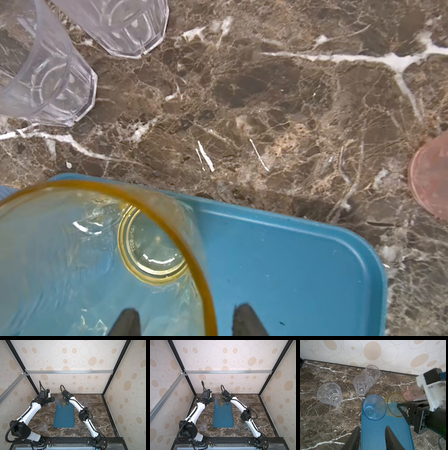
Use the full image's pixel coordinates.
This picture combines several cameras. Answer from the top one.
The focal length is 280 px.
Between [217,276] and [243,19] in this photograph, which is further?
[243,19]

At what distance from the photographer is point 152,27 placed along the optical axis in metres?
0.211

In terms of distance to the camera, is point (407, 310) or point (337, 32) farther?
point (337, 32)

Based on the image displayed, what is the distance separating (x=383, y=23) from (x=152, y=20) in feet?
0.588

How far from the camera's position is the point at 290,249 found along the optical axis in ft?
0.702

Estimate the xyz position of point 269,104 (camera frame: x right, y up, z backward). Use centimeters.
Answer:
(3.4, 4.8, -23.1)

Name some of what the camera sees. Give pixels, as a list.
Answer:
- see-through yellow glass (72, 295)

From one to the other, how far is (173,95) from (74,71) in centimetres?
7.8

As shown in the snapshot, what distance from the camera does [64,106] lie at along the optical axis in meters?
0.201

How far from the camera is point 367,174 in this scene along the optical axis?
0.225 meters

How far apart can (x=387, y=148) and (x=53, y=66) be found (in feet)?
0.793

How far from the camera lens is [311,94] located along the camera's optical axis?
0.232 metres

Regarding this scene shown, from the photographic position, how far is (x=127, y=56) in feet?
0.777

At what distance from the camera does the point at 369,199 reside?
0.223m

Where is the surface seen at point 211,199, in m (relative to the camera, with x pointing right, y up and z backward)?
(-0.011, -0.023, -0.225)

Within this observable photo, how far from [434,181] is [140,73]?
8.77 inches

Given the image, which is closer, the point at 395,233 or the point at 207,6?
the point at 395,233

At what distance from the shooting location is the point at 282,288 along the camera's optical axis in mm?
211
